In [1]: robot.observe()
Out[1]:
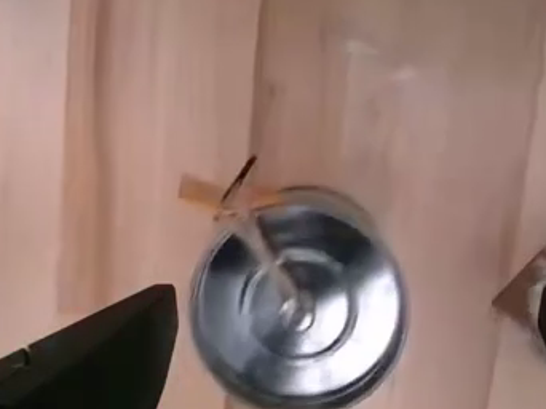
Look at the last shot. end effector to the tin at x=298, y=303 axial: 6.4 cm.
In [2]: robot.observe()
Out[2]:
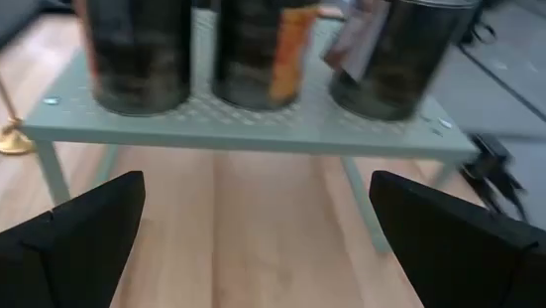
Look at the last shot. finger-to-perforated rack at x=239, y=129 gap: 12.2 cm.
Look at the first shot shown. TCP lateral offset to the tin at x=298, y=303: Left by 1.7 cm.
